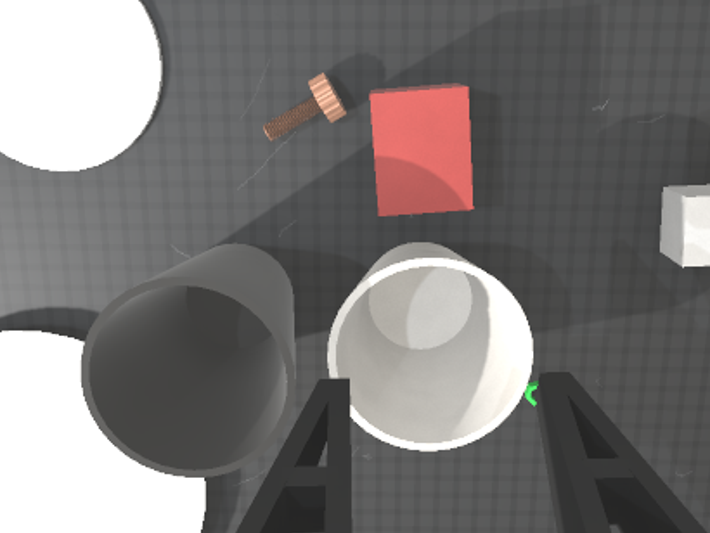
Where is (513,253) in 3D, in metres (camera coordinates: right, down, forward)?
(0.071, -0.006, 0.369)

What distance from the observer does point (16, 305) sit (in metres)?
0.381

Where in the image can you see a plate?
(26,487)

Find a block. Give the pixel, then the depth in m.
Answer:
[421, 149], 0.312 m

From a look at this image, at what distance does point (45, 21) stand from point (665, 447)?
337mm

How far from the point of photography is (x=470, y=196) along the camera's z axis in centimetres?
31.6

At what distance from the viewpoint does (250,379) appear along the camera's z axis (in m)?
0.345

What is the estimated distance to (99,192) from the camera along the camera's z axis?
0.368 m

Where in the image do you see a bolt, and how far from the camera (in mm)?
(309, 108), 343 mm

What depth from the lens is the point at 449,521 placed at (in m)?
0.402

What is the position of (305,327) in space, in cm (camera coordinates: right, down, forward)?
(-2.3, 2.9, 38.0)

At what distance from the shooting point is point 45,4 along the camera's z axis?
0.345 m

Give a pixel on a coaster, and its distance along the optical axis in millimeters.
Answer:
(52, 57), 350 millimeters

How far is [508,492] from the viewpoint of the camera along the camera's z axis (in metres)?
0.397

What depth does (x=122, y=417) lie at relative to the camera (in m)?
0.293

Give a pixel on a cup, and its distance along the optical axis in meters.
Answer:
(430, 350), 0.374 meters
